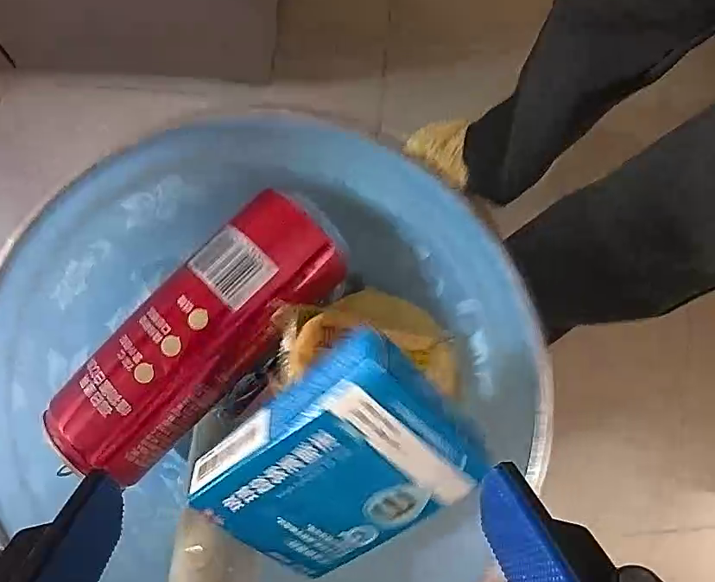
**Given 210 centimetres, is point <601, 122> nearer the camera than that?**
yes

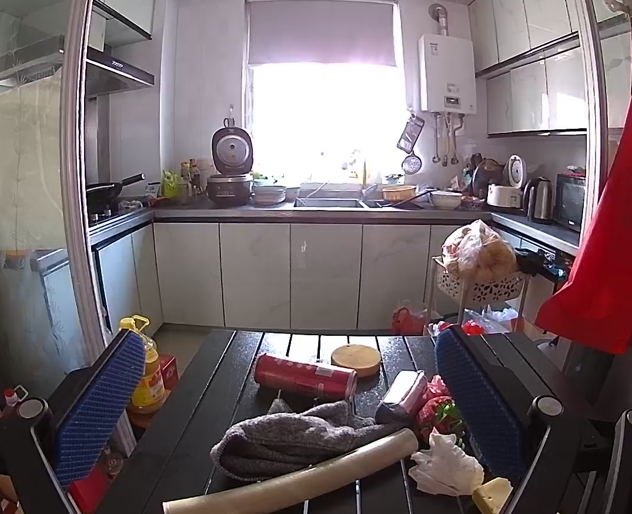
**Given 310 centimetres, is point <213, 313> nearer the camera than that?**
yes

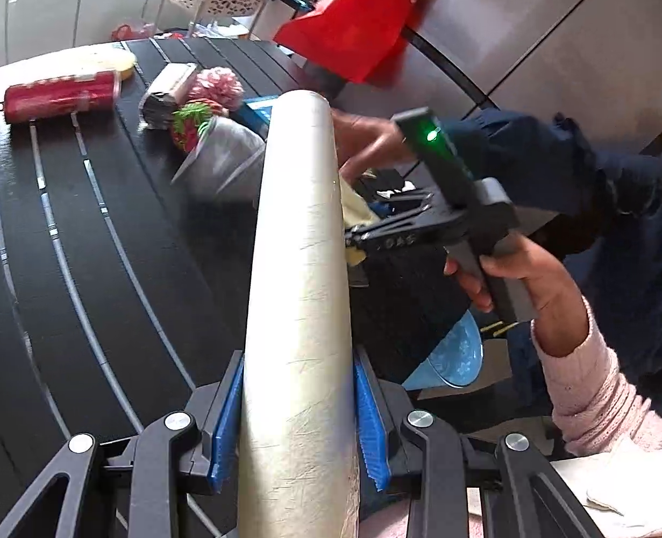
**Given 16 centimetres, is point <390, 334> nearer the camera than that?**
no

